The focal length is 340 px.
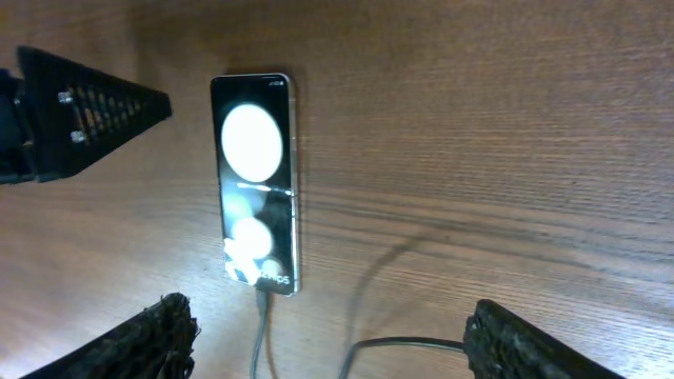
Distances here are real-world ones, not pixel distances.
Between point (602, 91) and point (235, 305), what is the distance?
302 millimetres

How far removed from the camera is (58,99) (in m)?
0.178

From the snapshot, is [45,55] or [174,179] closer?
[45,55]

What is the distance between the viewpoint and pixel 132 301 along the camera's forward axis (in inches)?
15.21

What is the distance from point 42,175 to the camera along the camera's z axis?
0.183m

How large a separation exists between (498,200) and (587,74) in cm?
7.3

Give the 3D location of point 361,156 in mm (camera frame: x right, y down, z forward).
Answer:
(18, -21, 221)

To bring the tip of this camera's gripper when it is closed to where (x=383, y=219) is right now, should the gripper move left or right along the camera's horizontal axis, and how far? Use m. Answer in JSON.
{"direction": "right", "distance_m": 0.033}

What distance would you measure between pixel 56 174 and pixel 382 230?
190 mm

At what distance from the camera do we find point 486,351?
82mm

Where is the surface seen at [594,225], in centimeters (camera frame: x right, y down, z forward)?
(13.2, 1.9, 17.1)

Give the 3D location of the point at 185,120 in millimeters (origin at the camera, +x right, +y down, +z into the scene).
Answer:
(-124, -57, 285)

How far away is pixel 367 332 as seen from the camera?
0.816 feet

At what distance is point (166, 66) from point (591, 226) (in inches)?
12.41

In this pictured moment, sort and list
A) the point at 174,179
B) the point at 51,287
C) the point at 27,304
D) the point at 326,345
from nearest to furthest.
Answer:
the point at 326,345 → the point at 174,179 → the point at 51,287 → the point at 27,304

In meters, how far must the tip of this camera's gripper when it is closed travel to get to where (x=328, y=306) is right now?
0.174

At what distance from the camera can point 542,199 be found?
0.179m

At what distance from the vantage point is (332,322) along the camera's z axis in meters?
0.262

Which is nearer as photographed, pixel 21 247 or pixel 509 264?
pixel 509 264

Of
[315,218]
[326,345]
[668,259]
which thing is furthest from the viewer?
[326,345]

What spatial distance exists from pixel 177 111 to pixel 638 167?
30.9 centimetres

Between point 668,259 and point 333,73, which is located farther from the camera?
point 333,73

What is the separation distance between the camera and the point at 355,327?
0.253 metres

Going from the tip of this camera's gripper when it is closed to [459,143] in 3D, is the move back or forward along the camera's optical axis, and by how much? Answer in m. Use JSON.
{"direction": "forward", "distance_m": 0.097}

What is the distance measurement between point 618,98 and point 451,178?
0.276ft

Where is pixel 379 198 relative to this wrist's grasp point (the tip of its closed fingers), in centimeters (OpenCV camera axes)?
(3.0, -2.8, 12.6)

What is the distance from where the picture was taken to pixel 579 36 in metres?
0.158
